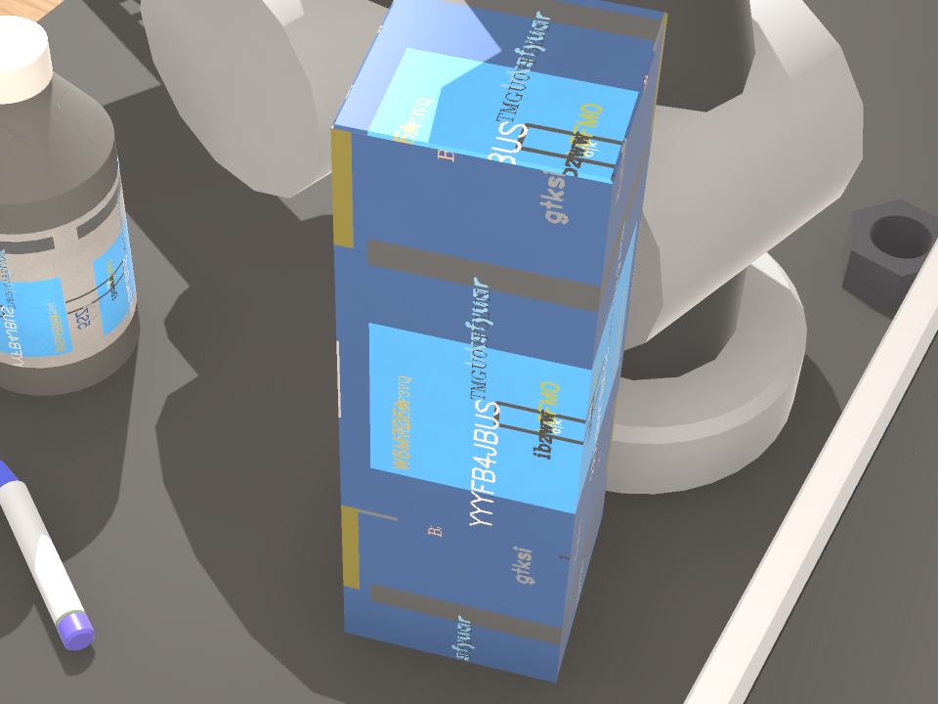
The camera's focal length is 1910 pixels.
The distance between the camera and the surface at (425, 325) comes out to 51 cm.
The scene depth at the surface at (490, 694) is 62 cm.
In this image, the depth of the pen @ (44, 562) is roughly 63 cm.
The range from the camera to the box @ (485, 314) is 51 cm.
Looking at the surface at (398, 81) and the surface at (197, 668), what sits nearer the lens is the surface at (398, 81).
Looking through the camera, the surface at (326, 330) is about 73 cm away.
